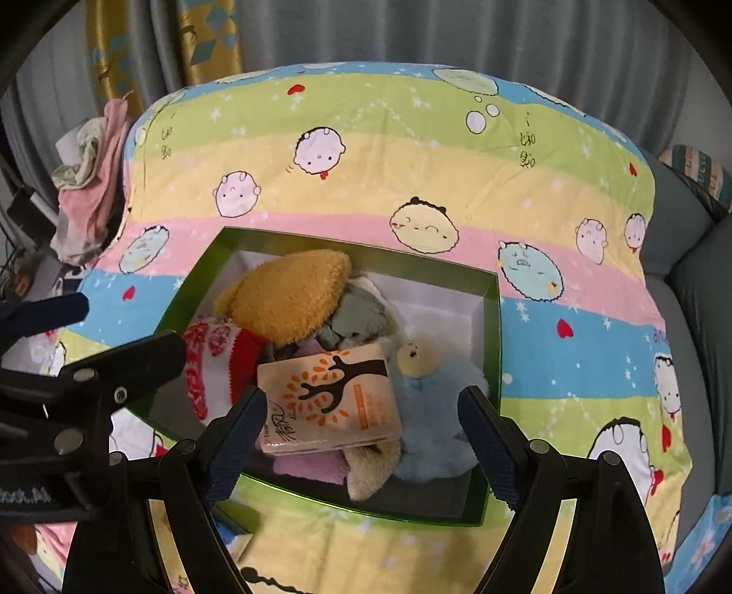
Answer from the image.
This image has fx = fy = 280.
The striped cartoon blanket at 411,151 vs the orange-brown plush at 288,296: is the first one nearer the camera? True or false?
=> false
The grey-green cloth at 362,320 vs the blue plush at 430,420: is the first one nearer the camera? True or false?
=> false
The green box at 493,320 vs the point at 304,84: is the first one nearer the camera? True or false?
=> true
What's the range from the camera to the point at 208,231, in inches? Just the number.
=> 14.3
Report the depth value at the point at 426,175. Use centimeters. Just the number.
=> 35.2
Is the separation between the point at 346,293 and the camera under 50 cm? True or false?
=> true
